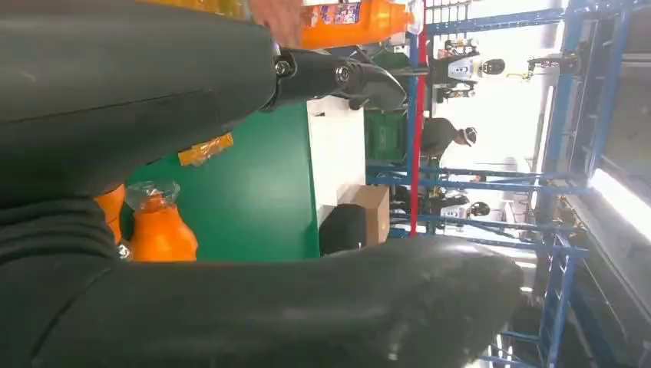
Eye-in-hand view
Could you tell me how far apart the surface at (143, 243) and the surface at (143, 245) really are in cm?
-> 0.3 cm
Report the depth value at the surface at (149, 205).
A. 37.7 cm
B. 24.9 cm
-> A. 37.7 cm
Who is nearer to the camera, the surface at (416, 75) or the surface at (143, 245)?
A. the surface at (416, 75)
B. the surface at (143, 245)
-> B. the surface at (143, 245)
Looking at this photo, what's the depth of the surface at (143, 243)?
A. 132.8 cm
B. 37.3 cm
C. 56.9 cm
D. 87.0 cm
-> B. 37.3 cm
